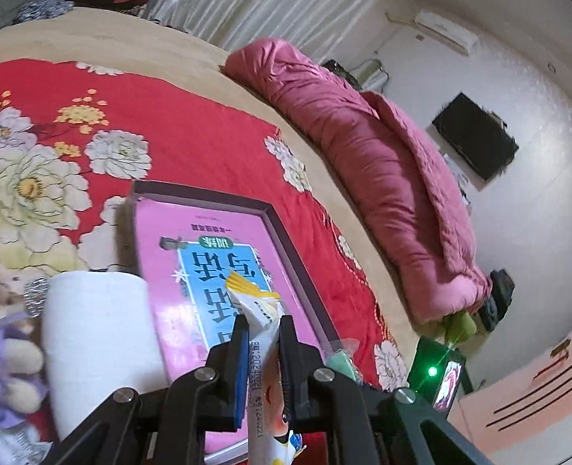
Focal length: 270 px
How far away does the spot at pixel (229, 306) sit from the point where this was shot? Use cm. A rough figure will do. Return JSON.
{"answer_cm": 28}

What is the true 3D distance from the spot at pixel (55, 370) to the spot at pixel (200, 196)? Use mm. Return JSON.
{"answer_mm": 283}

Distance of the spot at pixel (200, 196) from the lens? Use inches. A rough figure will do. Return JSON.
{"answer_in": 14}

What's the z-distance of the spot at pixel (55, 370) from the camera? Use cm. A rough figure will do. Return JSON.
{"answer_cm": 9}

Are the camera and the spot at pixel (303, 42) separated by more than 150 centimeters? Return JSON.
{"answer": true}

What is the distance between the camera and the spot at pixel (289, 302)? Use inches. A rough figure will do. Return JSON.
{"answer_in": 14}

